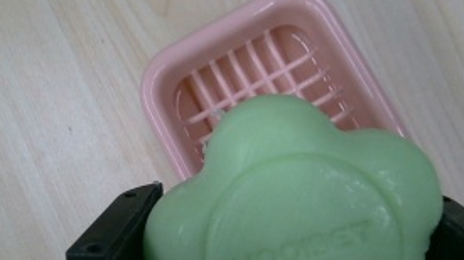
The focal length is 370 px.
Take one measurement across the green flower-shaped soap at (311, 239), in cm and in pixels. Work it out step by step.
Physical span ≈ 5.7 cm
Edges: (145, 239), (427, 239)
Apparent span = 427 - 145 = 282 px
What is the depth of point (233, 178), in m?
0.068
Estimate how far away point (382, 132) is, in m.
0.076
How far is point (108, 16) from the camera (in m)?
0.178
